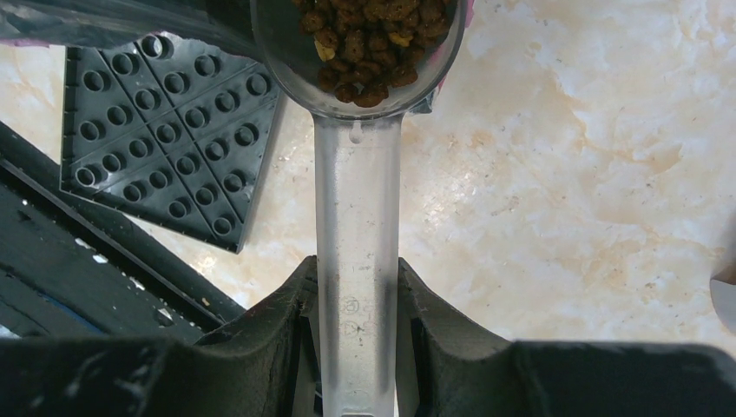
Q: Which is closer to the camera if you compare the surface at (332, 115) and the surface at (238, 246)?
A: That would be the surface at (332, 115).
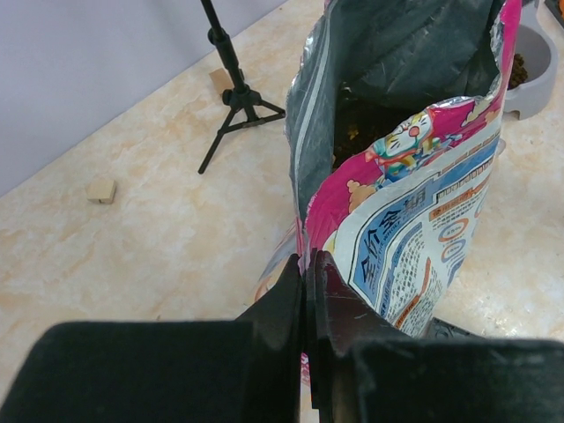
Q: Which is closer to the camera if you compare the surface at (536, 214) and the surface at (530, 30)?
A: That would be the surface at (536, 214).
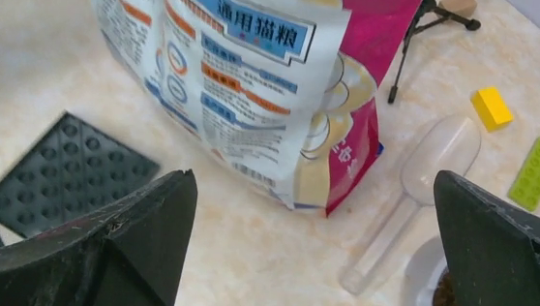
Q: Which is closer to the camera if you compare the surface at (423, 189) and the surface at (194, 98)?
A: That would be the surface at (194, 98).
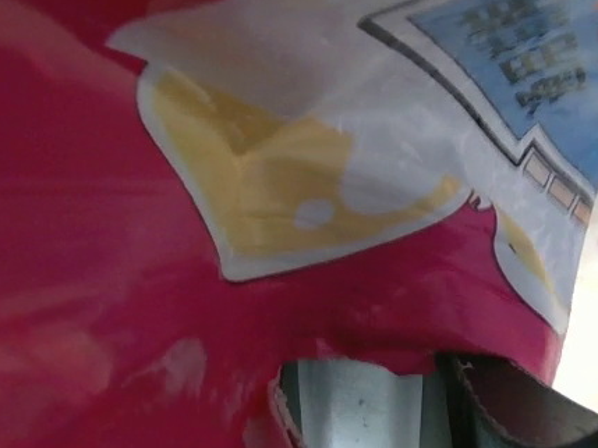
Q: Which is closer to the camera if you compare the surface at (586, 331) and the surface at (329, 148)?
A: That would be the surface at (329, 148).
